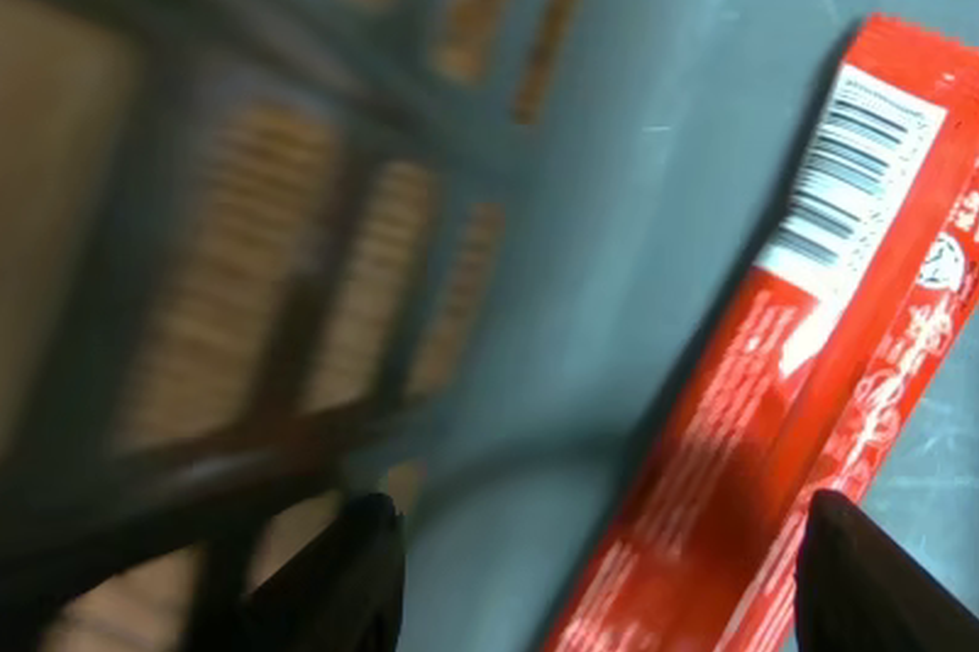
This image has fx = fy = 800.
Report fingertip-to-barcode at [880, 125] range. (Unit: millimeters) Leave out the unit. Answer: 68
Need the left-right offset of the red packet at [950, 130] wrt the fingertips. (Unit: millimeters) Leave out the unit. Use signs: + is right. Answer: 51
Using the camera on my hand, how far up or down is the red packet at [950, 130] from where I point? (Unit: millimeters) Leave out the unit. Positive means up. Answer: 40
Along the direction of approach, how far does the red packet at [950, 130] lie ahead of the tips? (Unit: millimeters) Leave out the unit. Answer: 35
